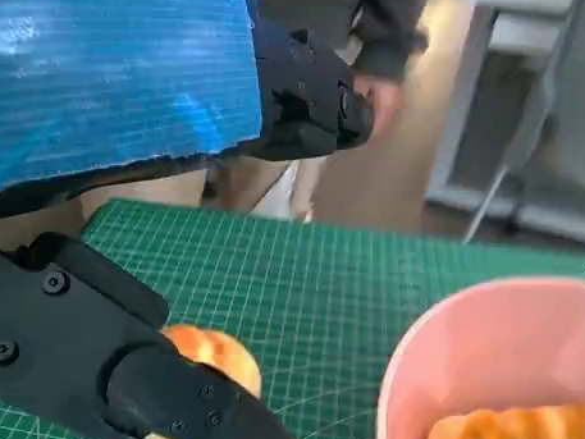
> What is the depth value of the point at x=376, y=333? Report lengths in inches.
13.2
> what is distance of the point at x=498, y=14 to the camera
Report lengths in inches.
38.9
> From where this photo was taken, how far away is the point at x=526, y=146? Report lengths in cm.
102.5
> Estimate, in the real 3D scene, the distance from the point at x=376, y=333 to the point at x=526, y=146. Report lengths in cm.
83.0
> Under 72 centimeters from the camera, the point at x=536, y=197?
No.
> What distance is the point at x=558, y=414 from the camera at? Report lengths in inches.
8.8
